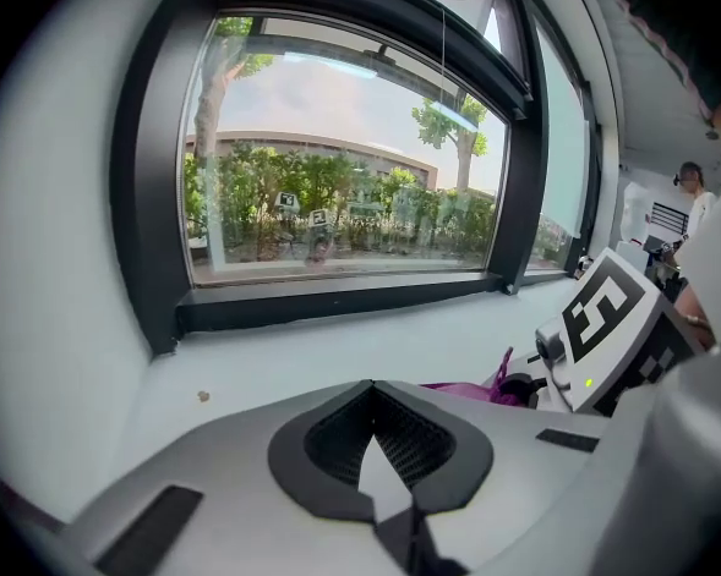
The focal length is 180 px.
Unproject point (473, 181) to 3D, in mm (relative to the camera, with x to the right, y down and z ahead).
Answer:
(344, -333, 469)

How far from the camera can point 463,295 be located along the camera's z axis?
492 millimetres

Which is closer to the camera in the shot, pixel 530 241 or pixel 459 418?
pixel 459 418

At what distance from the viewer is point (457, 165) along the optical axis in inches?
16.96

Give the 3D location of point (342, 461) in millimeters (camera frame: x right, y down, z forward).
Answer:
(-10, 85, 70)

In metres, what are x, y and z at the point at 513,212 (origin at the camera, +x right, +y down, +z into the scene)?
(0.517, -0.264, 0.490)

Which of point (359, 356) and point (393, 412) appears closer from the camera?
point (393, 412)

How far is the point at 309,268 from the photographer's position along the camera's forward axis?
1.297ft

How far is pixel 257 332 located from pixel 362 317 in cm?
19.3

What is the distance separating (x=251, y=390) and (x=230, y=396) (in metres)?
0.026

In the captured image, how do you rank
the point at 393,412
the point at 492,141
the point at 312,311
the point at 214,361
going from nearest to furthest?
the point at 393,412
the point at 214,361
the point at 312,311
the point at 492,141

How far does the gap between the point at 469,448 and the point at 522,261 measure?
0.693 m

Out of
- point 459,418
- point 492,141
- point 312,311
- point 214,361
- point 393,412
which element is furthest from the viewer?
point 492,141

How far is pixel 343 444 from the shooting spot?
71 millimetres

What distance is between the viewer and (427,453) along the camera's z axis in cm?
5.8

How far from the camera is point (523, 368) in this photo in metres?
0.123

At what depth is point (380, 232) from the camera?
42.9cm

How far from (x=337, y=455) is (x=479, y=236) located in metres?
0.701

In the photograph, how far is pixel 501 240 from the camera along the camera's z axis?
0.547 m

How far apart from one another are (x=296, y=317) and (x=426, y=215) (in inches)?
15.90

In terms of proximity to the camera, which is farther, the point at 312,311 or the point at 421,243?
the point at 421,243

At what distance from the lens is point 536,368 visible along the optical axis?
0.112 metres

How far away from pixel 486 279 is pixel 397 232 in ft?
1.110
